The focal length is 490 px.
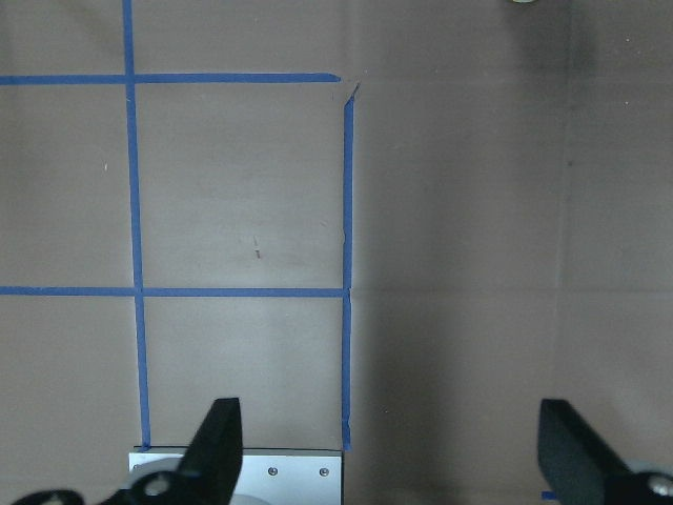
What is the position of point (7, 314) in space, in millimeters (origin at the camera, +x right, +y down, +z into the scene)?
(-388, 70, 569)

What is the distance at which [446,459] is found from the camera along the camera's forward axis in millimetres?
581

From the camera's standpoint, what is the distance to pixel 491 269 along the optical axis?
0.55 meters

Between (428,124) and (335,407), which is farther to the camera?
(335,407)

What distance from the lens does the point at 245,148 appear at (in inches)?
21.40

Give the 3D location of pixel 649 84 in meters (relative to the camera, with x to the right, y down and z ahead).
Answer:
(0.338, -0.185, 0.529)

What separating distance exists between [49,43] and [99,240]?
221 millimetres

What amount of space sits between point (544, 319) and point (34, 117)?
0.62 m

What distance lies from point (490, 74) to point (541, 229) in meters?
0.18

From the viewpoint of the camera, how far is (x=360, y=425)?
57.8 centimetres

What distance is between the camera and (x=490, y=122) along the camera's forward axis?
0.54m

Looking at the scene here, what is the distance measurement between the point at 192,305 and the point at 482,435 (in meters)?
0.37

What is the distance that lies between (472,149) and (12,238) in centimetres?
53.3

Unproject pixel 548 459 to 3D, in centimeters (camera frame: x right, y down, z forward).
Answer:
(6.0, 5.8, 13.9)

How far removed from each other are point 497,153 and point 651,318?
26.1 centimetres

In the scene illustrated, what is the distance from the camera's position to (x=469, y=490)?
1.918ft

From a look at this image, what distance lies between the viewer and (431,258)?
1.819ft

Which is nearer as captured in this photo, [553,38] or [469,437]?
[553,38]

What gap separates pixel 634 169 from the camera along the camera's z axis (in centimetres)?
53.9

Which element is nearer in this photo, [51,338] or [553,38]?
[553,38]

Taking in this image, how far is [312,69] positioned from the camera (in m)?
0.53
